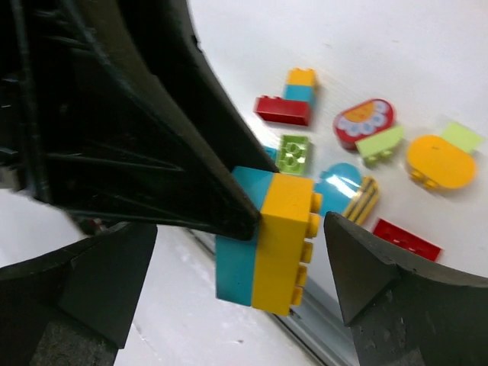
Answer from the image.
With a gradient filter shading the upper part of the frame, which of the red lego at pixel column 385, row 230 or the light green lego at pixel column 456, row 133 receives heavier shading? the light green lego
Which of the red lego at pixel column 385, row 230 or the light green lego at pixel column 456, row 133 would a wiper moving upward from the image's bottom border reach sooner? the red lego
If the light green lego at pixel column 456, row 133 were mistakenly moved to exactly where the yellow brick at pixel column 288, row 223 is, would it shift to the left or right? left
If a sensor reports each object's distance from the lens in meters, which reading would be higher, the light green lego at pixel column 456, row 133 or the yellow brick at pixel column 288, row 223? the light green lego
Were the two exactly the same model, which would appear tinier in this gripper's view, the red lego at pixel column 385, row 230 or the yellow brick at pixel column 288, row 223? the red lego
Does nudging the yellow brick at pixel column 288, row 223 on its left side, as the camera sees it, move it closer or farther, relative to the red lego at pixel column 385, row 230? closer
